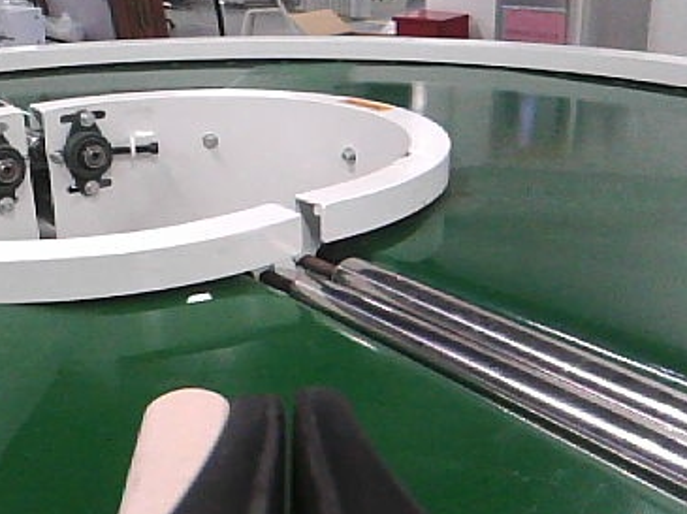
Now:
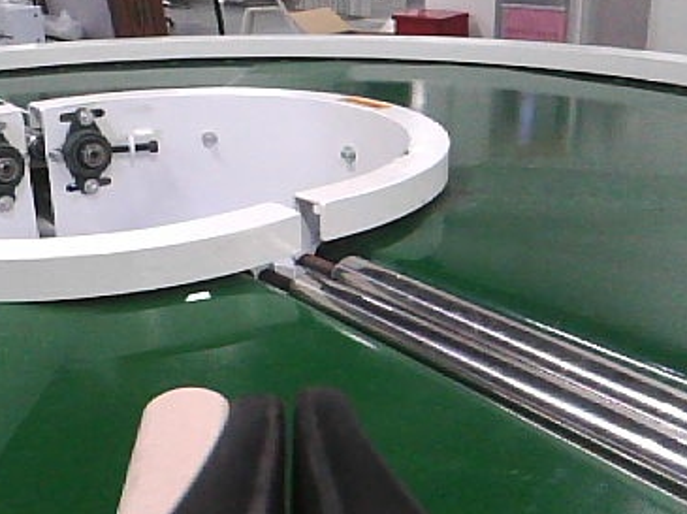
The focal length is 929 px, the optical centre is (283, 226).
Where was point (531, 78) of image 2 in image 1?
[532, 79]
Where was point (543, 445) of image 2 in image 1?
[542, 446]
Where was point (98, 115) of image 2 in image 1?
[99, 117]
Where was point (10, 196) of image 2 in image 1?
[11, 198]
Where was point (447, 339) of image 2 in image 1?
[447, 340]
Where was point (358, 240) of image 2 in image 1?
[359, 241]
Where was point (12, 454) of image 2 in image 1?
[13, 455]
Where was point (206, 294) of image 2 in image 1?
[206, 296]
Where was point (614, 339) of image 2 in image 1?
[614, 341]
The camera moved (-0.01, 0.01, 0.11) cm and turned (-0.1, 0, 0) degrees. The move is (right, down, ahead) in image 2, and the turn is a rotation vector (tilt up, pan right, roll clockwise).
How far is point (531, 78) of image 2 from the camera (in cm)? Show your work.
Same point in image 1: (532, 79)
Lens distortion: small
Corrected for the turn = (532, 79) rotated by (0.1, 0, 0) degrees = (532, 77)
Parallax in x = 532 - 531 = 1 px, too small to triangulate
Depth by eye ~ 142.7 cm
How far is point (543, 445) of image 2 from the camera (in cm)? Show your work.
Same point in image 1: (542, 446)
Lens distortion: small
Corrected for the turn = (542, 446) rotated by (0.1, 0, 0) degrees = (542, 444)
Parallax in x = 542 - 543 = -1 px, too small to triangulate
Depth by eye ~ 46.1 cm
